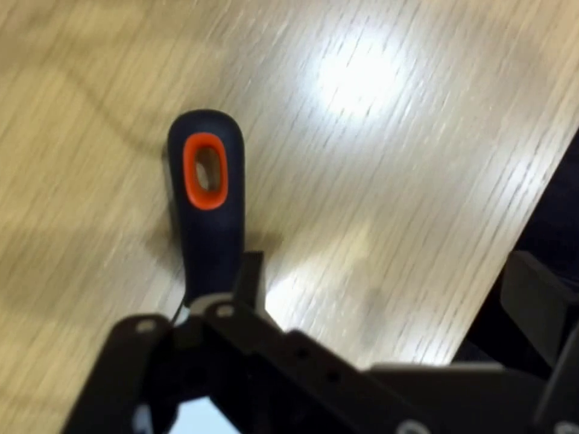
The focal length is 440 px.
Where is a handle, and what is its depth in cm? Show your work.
Location: (204, 130)
Edge pixels: (176, 209), (244, 201)
Span in the image = √((244 - 176)² + (209 - 201)²) = 68 px
True span ≈ 3.1 cm
Distance from the camera = focal length · true span / span in the image = 440 · 3.1 / 68 = 20.1 cm
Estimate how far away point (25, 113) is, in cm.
23.7
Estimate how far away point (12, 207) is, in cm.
24.1
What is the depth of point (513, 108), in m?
0.269
